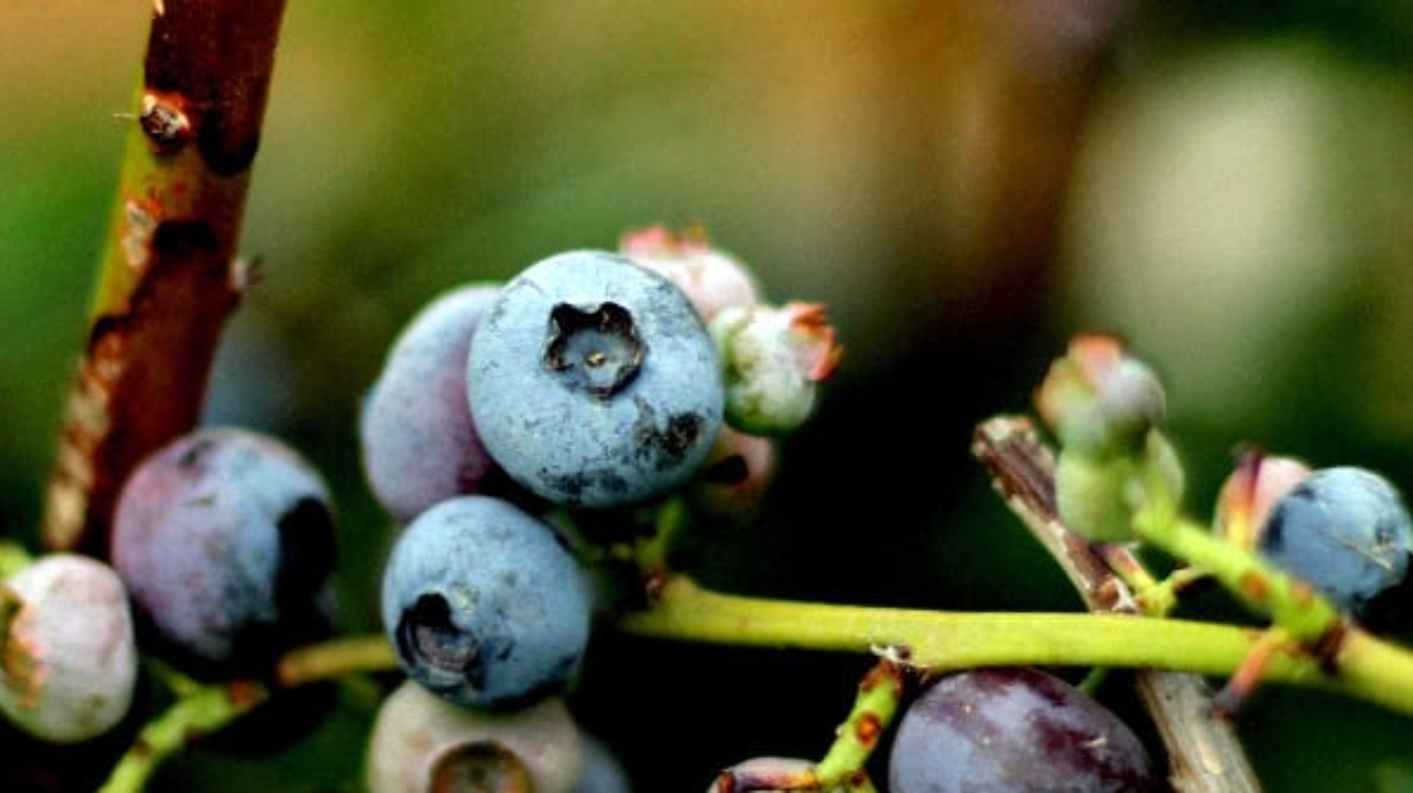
the blueberry at pixel (594, 381) depth (cm)	18.2
true distance the blueberry at pixel (594, 381) to the pale green unripe berry at pixel (471, 772) (cm)	2.9
distance from camera to the ripe blue berry at pixel (1017, 777) (cm)	17.6
the pale green unripe berry at pixel (471, 772) camera depth (cm)	19.9
pixel (162, 402) depth value (cm)	20.5
pixel (146, 326) camera depth (cm)	20.0
